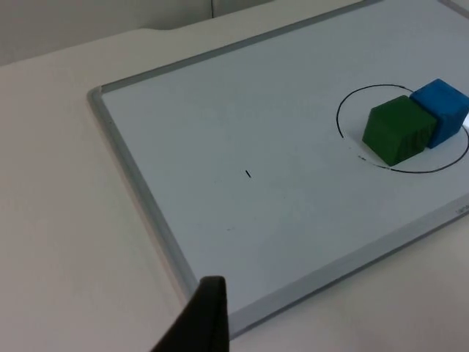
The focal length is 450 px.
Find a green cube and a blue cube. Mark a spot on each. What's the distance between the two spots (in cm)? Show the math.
Green cube: at (399, 130), depth ≈ 47.4 cm
Blue cube: at (448, 105), depth ≈ 49.3 cm
Difference across the image ≈ 6.6 cm
Depth difference = 49.3 - 47.4 = 1.9 cm
Total distance = √(difference across the image² + depth difference²) = √(6.6² + 1.9²) = 6.9 cm
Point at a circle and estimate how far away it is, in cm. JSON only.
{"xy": [365, 153], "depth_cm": 52.2}
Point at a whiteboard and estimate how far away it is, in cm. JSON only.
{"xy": [256, 194], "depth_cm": 48.9}
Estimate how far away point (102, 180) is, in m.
0.514
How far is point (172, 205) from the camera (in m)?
0.484
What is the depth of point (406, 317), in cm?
39.7
